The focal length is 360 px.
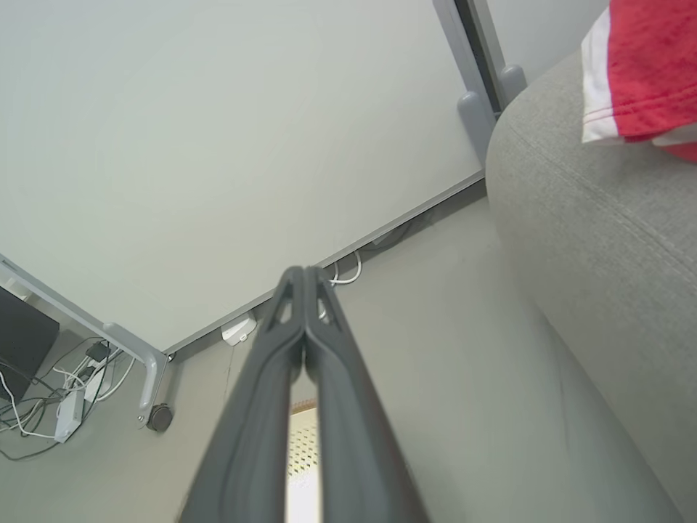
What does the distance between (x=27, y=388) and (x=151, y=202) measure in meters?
1.556

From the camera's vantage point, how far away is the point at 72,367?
1.401m

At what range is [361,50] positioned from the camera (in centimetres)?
57.4

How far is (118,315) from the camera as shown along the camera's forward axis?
2.713 ft

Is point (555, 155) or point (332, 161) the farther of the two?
point (332, 161)

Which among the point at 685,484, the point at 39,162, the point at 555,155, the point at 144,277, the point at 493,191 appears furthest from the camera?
the point at 144,277

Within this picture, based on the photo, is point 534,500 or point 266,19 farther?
point 266,19

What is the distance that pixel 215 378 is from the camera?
2.857 ft

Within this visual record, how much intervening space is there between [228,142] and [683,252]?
61.8 centimetres

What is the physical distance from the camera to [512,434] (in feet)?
1.620

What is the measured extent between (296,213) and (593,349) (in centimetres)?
55.8

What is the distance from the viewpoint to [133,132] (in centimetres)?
57.8

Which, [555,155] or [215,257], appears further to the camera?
[215,257]

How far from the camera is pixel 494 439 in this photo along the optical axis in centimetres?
49.9

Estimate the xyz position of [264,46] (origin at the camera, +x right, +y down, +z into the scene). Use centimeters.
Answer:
(-13.3, -34.1, 54.3)

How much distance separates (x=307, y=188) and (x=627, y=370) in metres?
0.571

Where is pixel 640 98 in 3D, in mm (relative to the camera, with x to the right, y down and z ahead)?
(155, -87, 197)

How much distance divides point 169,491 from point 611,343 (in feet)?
2.741

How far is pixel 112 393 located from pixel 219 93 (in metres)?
1.053

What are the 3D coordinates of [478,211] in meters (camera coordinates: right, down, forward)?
(0.279, -0.109, 0.799)

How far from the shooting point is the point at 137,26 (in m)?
0.489

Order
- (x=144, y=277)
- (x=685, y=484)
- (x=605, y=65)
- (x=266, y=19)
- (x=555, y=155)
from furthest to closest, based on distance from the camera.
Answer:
(x=144, y=277) → (x=266, y=19) → (x=555, y=155) → (x=685, y=484) → (x=605, y=65)

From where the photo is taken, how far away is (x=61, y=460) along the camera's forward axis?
98.4 cm
